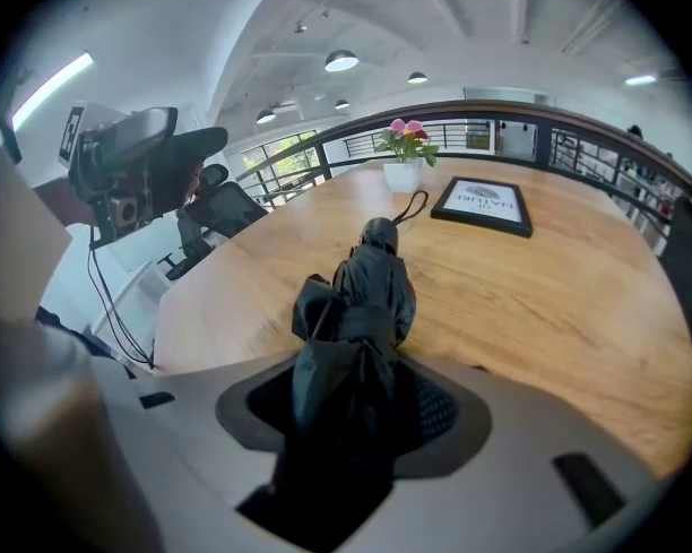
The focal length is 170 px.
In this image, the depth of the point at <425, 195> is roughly 0.312 metres.
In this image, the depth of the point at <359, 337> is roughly 0.095 metres.
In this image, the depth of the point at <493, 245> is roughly 0.172 metres.
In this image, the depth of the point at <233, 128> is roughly 3.232 metres.
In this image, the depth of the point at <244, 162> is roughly 4.044 metres.
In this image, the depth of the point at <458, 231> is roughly 0.208 metres.
